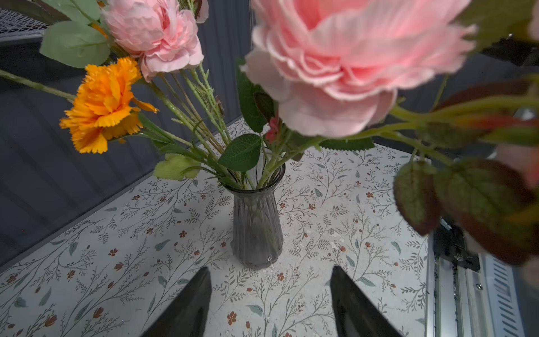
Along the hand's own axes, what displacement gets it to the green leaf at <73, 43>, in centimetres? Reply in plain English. In the end effector's own frame, reaching the green leaf at <73, 43> takes a move of 15.4 centimetres to the left, 10.3 centimetres up and 11.2 centimetres forward.
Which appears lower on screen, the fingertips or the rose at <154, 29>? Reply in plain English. In the image, the fingertips appear lower than the rose at <154, 29>.
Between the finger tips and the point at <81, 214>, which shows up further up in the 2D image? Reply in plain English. The point at <81, 214> is further up in the 2D image.
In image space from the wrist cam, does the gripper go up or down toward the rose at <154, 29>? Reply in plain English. From the wrist cam's viewpoint, getting the tool on the rose at <154, 29> means going up.
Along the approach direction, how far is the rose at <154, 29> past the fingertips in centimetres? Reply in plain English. Depth-wise, along the approach, the rose at <154, 29> lies in front of the fingers by 11.1 centimetres.
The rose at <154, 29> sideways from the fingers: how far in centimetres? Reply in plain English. The left/right gap between the gripper fingers and the rose at <154, 29> measures 8.8 centimetres to the left.
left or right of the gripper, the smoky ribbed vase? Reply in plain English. For alignment with the smoky ribbed vase, the direction of travel is left.
